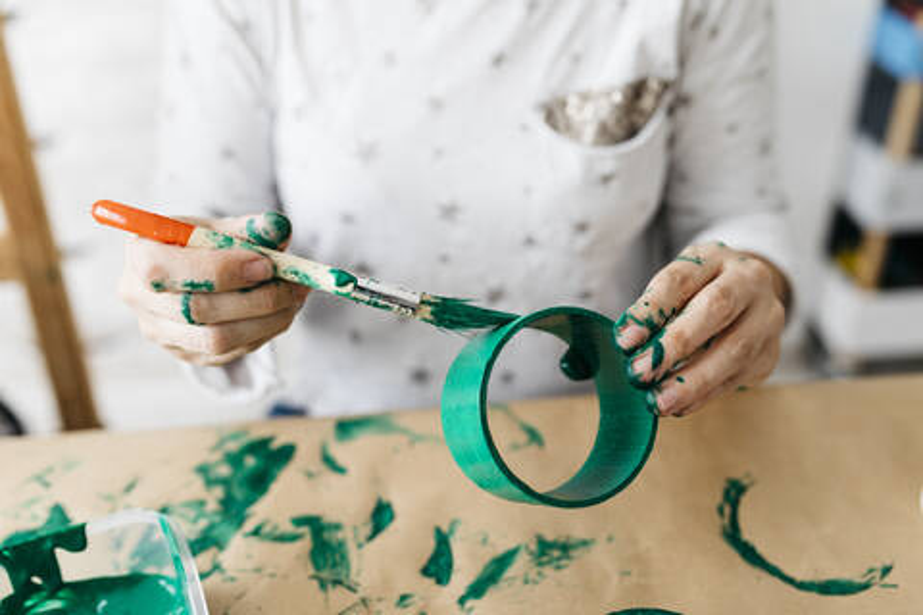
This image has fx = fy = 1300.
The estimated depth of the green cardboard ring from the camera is 683 mm.
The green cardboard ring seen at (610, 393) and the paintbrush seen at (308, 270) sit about 176 mm from each other.
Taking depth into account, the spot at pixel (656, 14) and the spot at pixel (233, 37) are 256 mm apart.
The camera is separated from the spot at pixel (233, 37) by 784 mm.
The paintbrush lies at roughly 617 mm from the camera.
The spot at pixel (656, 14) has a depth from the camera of 783 mm.
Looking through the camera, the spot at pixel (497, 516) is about 687 mm away.
